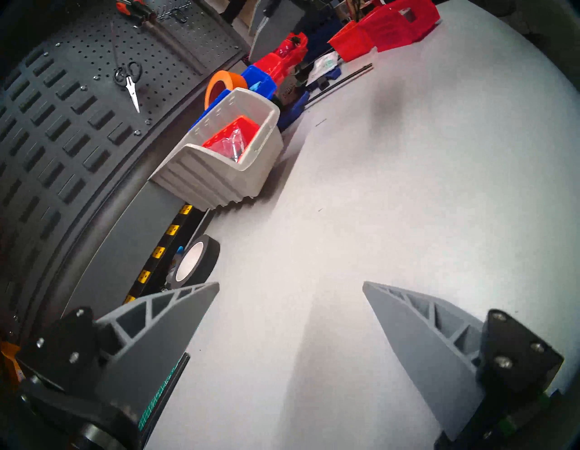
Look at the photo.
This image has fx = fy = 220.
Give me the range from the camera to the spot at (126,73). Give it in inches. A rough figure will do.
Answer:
15 inches.
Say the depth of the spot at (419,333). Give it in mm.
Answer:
69 millimeters.
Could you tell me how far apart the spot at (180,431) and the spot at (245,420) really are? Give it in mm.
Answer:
110 millimeters.
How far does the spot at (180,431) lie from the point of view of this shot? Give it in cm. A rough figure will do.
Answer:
19 centimeters.
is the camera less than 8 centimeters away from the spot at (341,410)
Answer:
Nope.
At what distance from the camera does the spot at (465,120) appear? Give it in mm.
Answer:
180 millimeters.
